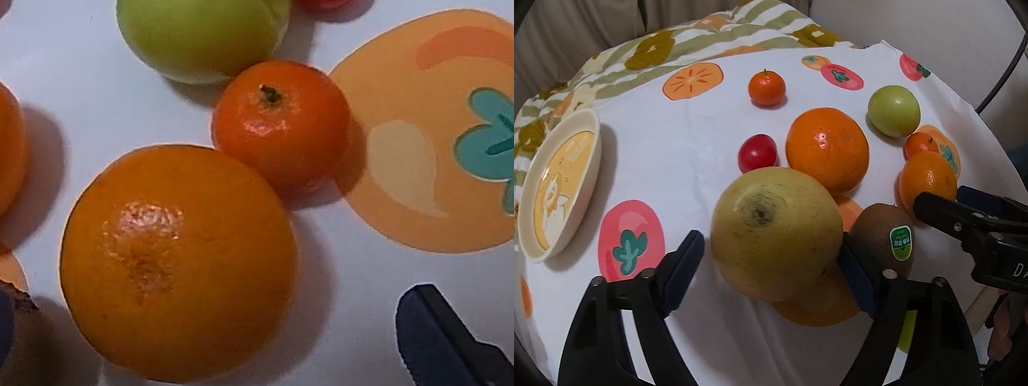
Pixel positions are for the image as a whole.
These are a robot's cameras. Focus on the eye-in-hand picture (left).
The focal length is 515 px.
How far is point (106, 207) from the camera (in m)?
0.114
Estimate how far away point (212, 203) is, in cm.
11.0
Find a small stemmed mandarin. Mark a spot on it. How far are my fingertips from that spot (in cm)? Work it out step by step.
Where the fingertips would meet: at (204, 292), depth ≈ 12.9 cm
Small stemmed mandarin: at (281, 123), depth ≈ 12.9 cm
Ahead = object depth - fingertip depth = 12.9 - 12.9 = 0.0 cm
Right of the fingertips ≈ 1.9 cm
Down from the fingertips ≈ -4.3 cm
Straight-line distance = √(ahead² + right² + down²) = √(0.0² + 1.9² + (-4.3)²) = 4.7 cm
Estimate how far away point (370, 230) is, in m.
0.139
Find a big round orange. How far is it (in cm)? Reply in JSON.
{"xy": [179, 261], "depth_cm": 10.4}
